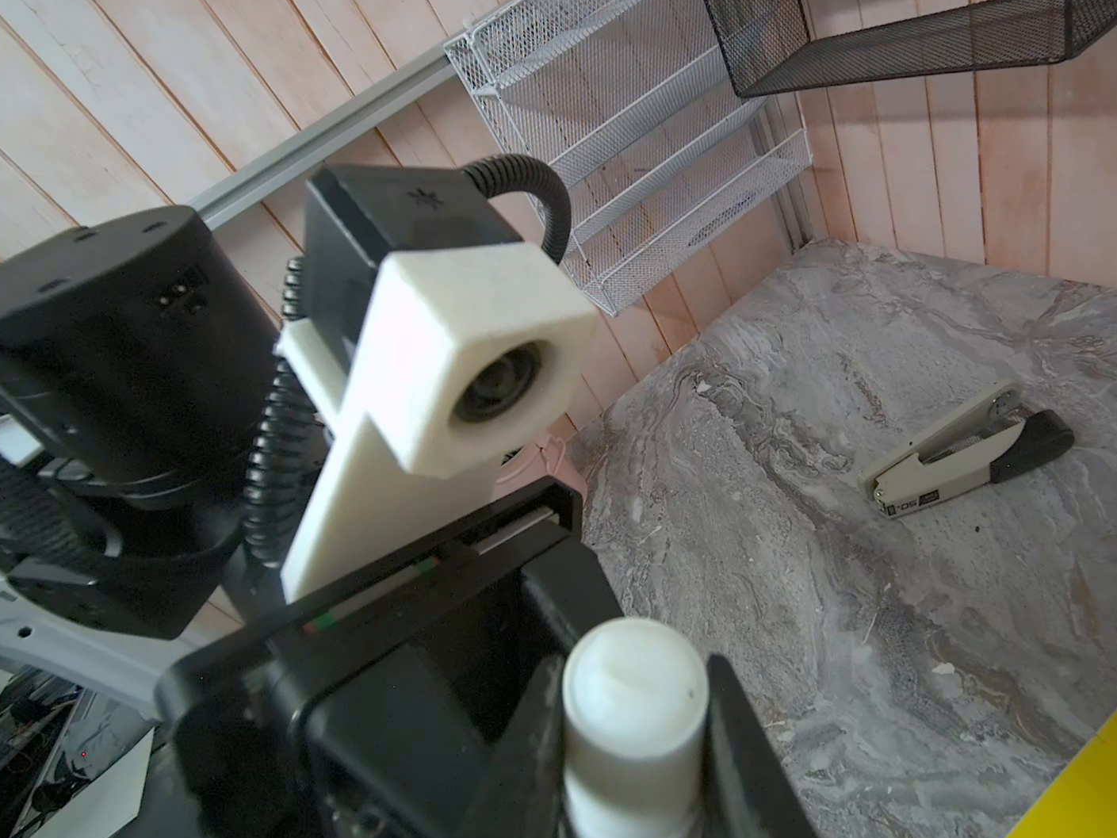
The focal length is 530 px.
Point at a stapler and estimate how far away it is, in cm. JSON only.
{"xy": [991, 440], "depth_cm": 41.6}
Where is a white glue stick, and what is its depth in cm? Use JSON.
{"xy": [636, 678], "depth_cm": 7.9}
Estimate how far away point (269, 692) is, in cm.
9.9
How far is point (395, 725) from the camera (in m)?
0.095
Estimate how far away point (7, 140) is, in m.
0.475
